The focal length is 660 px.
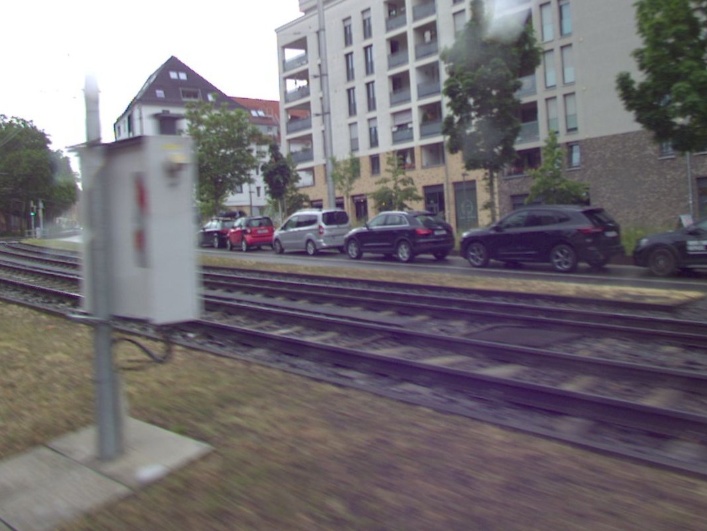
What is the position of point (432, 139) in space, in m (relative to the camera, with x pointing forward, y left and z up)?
(48.88, -5.84, 9.05)

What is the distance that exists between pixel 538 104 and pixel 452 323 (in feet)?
116

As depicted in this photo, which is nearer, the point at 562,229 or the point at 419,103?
the point at 562,229

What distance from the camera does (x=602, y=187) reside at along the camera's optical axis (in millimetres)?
38700

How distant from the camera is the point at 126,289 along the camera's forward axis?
46.5 ft

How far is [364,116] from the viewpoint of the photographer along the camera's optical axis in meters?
53.3

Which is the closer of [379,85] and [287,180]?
[287,180]

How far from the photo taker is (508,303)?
11.1 metres

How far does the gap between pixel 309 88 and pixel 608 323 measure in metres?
52.4

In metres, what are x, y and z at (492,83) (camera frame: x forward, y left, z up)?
(21.03, -4.44, 5.68)

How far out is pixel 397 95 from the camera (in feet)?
186

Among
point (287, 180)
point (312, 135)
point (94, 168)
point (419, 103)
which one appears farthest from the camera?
point (312, 135)

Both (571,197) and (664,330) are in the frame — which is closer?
(664,330)

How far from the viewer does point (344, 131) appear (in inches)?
2173

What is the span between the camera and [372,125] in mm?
52975

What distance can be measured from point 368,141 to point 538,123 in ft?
52.4

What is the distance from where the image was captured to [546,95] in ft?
133

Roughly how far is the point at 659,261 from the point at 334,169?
54.4 feet

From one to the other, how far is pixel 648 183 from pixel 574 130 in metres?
5.67

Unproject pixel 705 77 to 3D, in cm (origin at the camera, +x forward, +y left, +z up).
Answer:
(1580, -843, 439)

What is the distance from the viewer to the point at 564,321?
9461 mm

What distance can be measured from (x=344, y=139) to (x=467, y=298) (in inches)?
1767

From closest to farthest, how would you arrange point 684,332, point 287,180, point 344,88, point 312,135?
point 684,332
point 287,180
point 344,88
point 312,135
